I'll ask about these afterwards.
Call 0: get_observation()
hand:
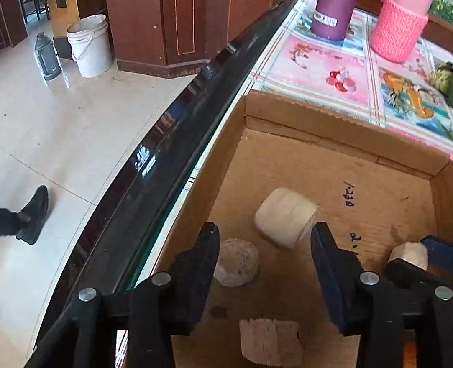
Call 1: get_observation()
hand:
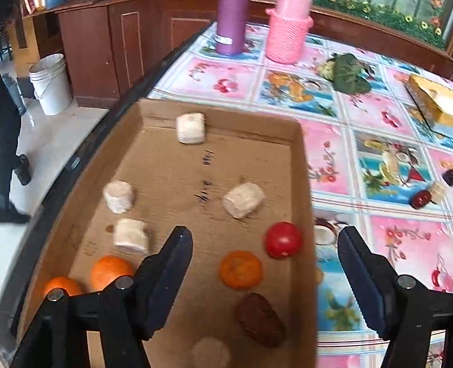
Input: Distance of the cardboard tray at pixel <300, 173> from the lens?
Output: 9.9 in
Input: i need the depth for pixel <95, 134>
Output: 12.6 in
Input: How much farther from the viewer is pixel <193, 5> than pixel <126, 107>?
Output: 30.2 in
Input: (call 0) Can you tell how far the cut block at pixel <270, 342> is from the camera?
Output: 4.3 in
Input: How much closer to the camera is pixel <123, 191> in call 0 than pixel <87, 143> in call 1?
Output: 4.5 in
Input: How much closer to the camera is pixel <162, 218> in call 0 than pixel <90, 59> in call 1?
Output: 44.2 in
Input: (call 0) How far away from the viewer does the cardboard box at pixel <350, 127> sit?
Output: 7.5 in
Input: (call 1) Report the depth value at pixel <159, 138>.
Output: 12.1 in
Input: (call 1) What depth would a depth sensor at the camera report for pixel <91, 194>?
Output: 9.2 in
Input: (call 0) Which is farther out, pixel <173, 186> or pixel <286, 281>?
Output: Pixel <173, 186>
